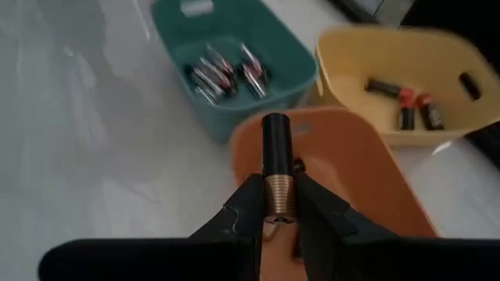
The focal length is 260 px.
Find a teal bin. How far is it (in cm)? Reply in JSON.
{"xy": [221, 23], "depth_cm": 28.0}
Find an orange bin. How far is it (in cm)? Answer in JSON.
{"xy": [339, 145], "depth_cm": 19.7}
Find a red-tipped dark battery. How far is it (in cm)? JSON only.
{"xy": [430, 112], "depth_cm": 25.9}
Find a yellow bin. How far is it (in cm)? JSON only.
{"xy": [419, 58], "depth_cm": 26.3}
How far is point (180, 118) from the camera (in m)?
0.24
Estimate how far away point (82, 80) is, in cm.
25.0
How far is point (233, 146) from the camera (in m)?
0.16
